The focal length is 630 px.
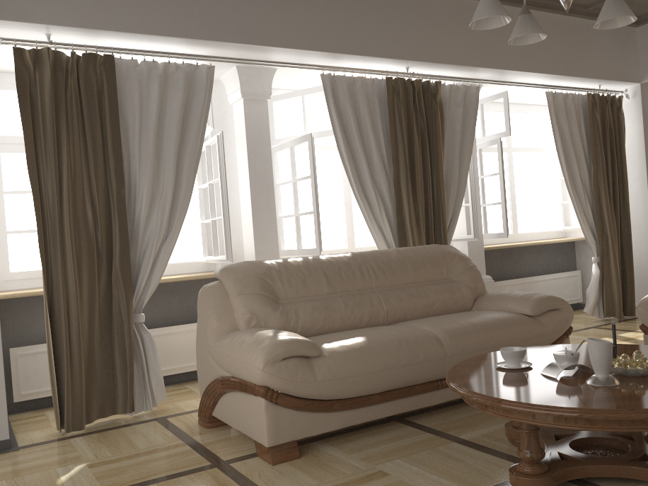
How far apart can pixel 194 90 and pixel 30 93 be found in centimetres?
100

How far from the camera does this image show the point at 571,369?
245 cm

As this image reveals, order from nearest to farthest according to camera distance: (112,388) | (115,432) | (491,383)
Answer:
(491,383) → (115,432) → (112,388)

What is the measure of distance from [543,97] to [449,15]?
2.10 meters

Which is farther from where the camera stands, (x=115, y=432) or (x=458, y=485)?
(x=115, y=432)

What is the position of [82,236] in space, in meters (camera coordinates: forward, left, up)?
(3.64, 1.40, 0.04)

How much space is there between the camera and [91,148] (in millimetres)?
3688

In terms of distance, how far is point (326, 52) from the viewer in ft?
14.5

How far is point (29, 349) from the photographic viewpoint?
13.5 ft

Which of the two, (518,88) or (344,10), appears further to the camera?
(518,88)

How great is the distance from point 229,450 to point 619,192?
16.0 feet

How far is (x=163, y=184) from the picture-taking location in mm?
3984

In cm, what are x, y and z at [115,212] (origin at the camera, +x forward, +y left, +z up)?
(375, 125, 18)

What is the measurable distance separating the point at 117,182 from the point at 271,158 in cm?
134

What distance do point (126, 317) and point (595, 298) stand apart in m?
4.43

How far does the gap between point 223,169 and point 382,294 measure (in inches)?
56.8

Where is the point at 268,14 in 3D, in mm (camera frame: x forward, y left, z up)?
(4189, 371, 1524)

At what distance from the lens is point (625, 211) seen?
619 centimetres

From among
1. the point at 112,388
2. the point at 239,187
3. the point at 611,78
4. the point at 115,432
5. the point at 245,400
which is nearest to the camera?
the point at 245,400

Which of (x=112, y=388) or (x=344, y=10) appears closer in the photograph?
(x=112, y=388)

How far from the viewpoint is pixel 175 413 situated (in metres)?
3.82

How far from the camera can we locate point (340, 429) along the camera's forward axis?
10.7 ft

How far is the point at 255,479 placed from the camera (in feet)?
8.68
